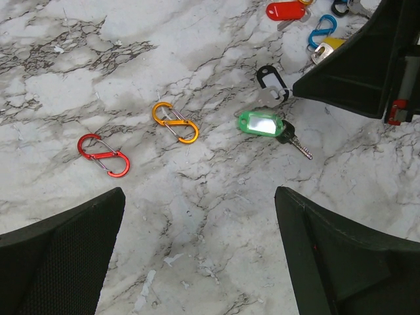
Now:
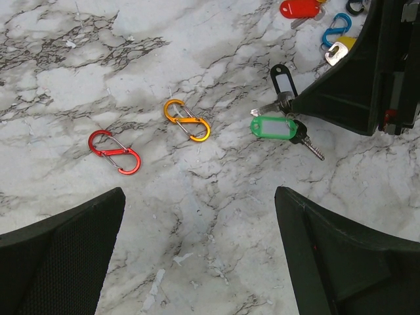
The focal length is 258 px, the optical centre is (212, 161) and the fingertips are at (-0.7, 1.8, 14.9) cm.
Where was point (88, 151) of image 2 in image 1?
[77, 155]
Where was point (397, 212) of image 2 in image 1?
[385, 209]
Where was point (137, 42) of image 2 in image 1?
[125, 46]
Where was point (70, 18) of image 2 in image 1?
[58, 24]
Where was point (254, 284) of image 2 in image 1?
[244, 283]
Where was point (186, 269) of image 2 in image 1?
[176, 269]
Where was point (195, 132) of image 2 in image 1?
[183, 134]
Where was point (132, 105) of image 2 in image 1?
[121, 109]
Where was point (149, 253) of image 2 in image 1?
[139, 255]
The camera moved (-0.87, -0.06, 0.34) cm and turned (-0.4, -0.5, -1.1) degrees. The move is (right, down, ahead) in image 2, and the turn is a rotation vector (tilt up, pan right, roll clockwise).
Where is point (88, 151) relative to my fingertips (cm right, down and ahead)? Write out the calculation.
Match in image 1: (77, 155)
Lens distortion: small
Without the rotation = (77, 155) rotated by (0.4, 0.5, 1.1) degrees = (80, 151)
Disparity in x = 80 − 88 = -8 px, too small to triangulate
Depth ≈ 22.7 cm
Right of the camera = (x − centre x) × depth / focal length = (88 − 212) × 22.7 / 258 = -10.9 cm
Down from the camera = (y − centre y) × depth / focal length = (151 − 161) × 22.7 / 258 = -0.9 cm
From the fingertips = (right, down, depth) − fingertips = (-10.9, -0.9, 22.7) − (-0.7, 1.8, 14.9) = (-10.2, -2.7, 7.8) cm
Is that point where the fingertips would close? no
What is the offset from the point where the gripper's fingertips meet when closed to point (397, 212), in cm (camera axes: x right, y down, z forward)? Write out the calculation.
Match in image 1: (385, 209)
Lens distortion: small
Without the rotation = (385, 209) rotated by (0.4, 0.5, 1.1) degrees = (387, 211)
Disparity in x = 387 − 397 = -10 px
Pixels from centre = 387 − 212 = 175 px
Depth = (focal length × move right − pixels from centre × move ahead) / disparity = (258 × (-0.87) − 175 × 0.34) / (-10) = (-224.46 − 59.5) / (-10) = -283.96 / (-10) = 28.4 cm
Right of the camera ≈ 20.6 cm
Down from the camera ≈ 5.8 cm
From the fingertips = (right, down, depth) − fingertips = (20.6, 5.8, 28.4) − (-0.7, 1.8, 14.9) = (21.3, 4.0, 13.5) cm
Is that point where the fingertips would close? no
